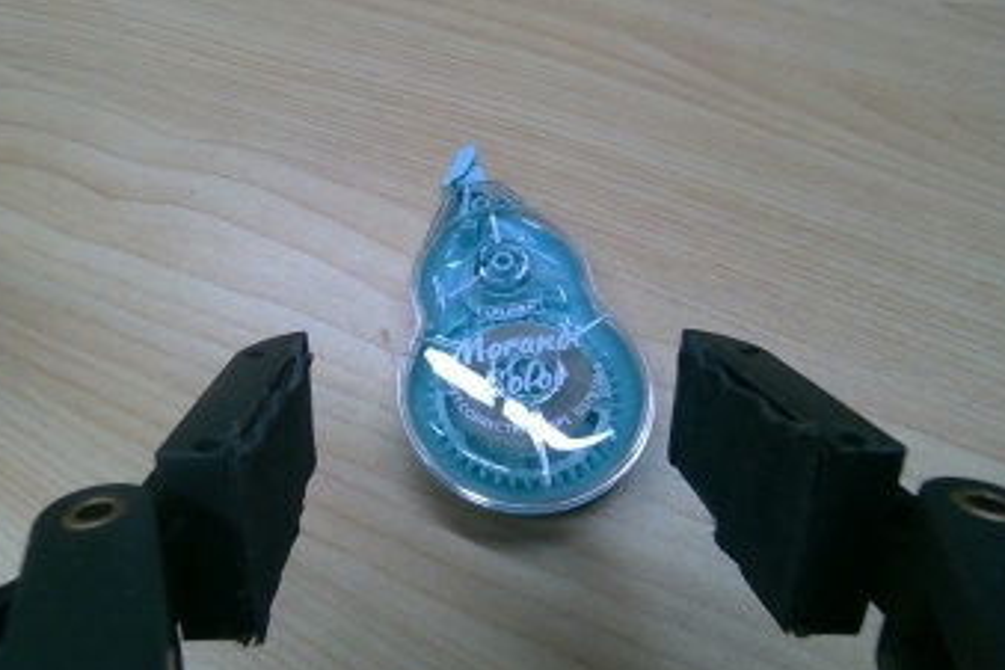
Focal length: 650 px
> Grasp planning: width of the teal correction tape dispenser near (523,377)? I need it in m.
approx. 0.049 m
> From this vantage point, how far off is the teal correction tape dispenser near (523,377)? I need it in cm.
approx. 12.9 cm
